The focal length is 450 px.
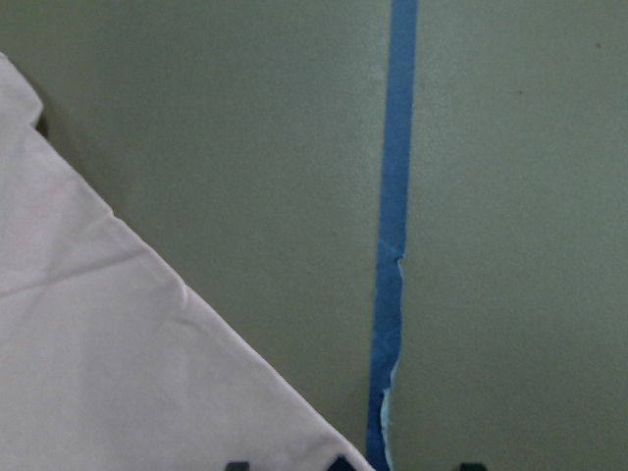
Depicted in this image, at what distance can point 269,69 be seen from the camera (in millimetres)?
178

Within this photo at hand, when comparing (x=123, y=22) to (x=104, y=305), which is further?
(x=123, y=22)

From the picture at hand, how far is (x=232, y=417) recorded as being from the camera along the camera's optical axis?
152 mm

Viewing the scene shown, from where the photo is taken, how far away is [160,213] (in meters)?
0.17

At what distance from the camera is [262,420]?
5.95 inches

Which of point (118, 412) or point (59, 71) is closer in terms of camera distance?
point (118, 412)

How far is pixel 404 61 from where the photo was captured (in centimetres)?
17.8

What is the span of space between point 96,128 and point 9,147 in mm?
32

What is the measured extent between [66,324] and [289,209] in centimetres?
8.8

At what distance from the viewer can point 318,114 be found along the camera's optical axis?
17.4cm

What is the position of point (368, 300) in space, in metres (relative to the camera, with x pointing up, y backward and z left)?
(-0.023, -0.159, -0.019)

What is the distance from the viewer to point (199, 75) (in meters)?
0.18

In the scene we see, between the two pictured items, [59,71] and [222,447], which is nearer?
[222,447]

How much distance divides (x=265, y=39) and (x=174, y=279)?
0.328 feet

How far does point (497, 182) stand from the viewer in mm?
168

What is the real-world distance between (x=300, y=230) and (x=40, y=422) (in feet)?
0.36

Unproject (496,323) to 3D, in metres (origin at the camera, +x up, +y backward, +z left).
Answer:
(-0.031, -0.157, -0.063)

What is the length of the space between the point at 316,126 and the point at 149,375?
0.11 m

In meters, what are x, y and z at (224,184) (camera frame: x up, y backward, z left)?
(0.018, -0.168, 0.034)

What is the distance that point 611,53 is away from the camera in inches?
7.01

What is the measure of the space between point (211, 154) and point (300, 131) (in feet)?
0.11
